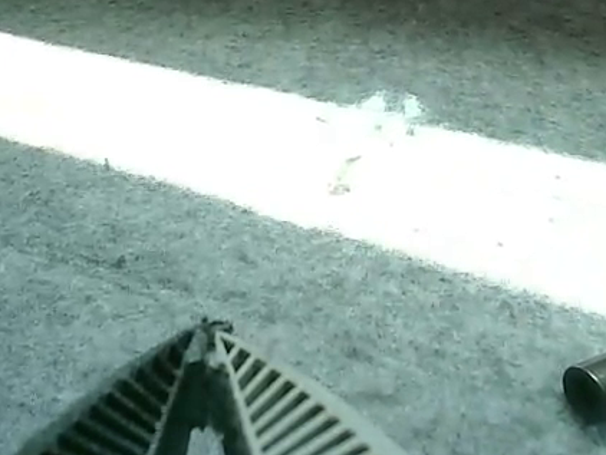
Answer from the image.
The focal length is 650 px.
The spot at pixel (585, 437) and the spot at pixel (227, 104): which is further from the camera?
The spot at pixel (227, 104)

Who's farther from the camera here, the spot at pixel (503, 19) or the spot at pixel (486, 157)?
The spot at pixel (503, 19)

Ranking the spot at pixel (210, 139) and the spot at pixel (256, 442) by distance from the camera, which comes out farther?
The spot at pixel (210, 139)

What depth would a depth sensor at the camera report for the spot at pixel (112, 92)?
31cm

